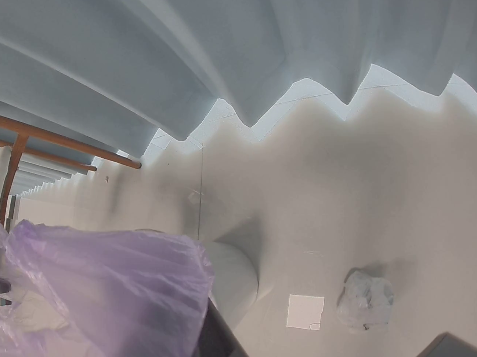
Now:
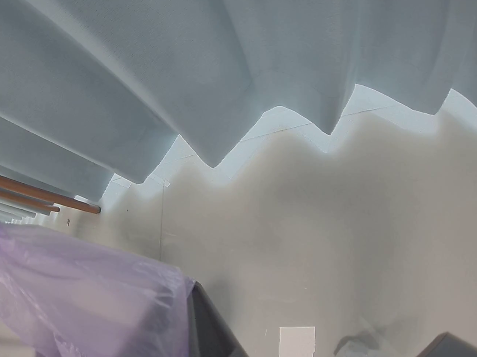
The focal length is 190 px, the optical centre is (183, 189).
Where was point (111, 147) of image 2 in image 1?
[163, 107]
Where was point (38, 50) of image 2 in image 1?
[109, 21]
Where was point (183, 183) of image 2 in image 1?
[221, 140]
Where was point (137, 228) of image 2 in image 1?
[178, 179]
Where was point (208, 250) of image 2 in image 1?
[242, 195]
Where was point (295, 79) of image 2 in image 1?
[321, 57]
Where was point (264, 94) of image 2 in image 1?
[294, 67]
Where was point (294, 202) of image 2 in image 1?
[315, 158]
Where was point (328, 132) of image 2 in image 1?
[346, 102]
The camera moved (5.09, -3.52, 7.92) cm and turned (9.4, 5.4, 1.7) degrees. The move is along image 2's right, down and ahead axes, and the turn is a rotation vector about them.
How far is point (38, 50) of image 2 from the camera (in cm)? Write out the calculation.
Same point in image 1: (109, 21)
Lens distortion: too large to triangulate
Depth ≈ 19.0 cm
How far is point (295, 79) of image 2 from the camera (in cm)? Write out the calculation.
Same point in image 1: (321, 57)
Lens distortion: too large to triangulate
Depth ≈ 23.6 cm
